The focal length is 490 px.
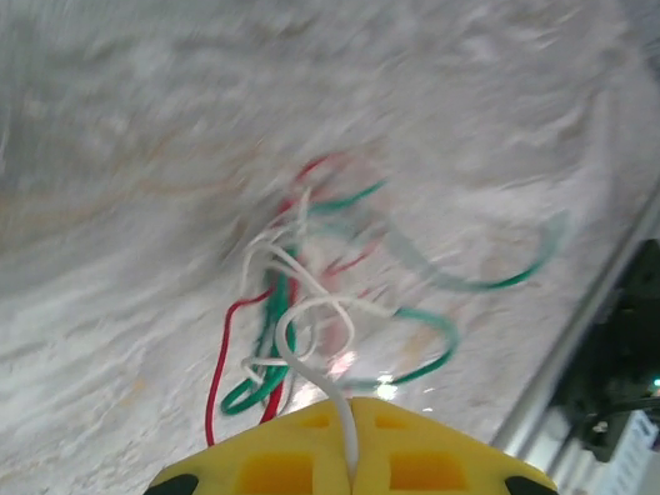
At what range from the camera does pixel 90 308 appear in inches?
7.94

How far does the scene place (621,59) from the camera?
1.498ft

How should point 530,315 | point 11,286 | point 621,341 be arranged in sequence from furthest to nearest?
point 621,341
point 530,315
point 11,286

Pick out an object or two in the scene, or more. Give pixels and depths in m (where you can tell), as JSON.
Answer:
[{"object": "cables", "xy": [313, 304]}, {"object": "marbled table", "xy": [88, 191], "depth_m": 0.207}]

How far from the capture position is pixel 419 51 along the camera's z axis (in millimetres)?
318

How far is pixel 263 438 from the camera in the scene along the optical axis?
7.4 cm

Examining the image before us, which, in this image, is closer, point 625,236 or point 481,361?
point 481,361

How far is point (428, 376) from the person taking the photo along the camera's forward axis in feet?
0.935

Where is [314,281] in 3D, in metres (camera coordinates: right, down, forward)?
(-0.008, 0.018, 0.256)

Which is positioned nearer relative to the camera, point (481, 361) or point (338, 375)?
point (338, 375)

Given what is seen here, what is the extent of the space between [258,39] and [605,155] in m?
0.323

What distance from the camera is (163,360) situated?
8.39 inches

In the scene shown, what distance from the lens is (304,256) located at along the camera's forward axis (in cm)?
25.5

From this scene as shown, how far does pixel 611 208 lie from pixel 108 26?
0.398m

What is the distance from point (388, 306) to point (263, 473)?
0.210 meters

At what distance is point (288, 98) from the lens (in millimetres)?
263

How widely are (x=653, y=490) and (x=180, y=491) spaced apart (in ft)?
1.516

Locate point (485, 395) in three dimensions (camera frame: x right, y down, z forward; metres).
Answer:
(0.098, 0.093, 0.307)
